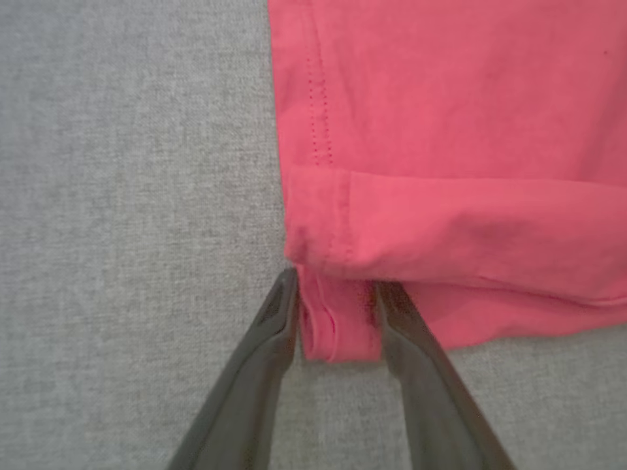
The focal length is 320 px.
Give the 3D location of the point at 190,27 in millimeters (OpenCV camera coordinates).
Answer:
(-45, -77, 122)

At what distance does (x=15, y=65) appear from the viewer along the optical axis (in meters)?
0.118

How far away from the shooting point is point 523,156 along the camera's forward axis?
0.113 meters

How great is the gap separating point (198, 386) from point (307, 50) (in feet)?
0.382

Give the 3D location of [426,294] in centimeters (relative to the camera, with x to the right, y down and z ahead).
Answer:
(3.6, 1.9, 10.0)

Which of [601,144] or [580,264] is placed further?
[601,144]

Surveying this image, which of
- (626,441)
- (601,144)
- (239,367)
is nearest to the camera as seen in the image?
(239,367)

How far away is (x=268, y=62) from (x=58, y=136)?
2.95 inches

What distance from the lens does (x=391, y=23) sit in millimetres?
125

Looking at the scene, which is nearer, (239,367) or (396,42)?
(239,367)

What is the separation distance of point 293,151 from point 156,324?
2.70 inches

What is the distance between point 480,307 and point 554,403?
0.039 metres

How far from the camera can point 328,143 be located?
0.372ft

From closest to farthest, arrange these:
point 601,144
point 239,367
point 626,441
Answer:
1. point 239,367
2. point 626,441
3. point 601,144

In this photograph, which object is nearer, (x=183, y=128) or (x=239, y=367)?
(x=239, y=367)

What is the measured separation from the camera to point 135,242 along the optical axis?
10.2cm

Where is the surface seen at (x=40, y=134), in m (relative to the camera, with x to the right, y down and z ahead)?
(-0.091, -0.033, 0.110)

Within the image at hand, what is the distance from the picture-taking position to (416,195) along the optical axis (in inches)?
3.53

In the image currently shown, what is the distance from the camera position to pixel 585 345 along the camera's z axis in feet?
0.319

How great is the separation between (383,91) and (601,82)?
9.1cm

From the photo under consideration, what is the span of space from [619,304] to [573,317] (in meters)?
0.017

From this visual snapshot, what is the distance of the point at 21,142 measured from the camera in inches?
4.32

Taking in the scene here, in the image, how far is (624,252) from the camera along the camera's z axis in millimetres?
84
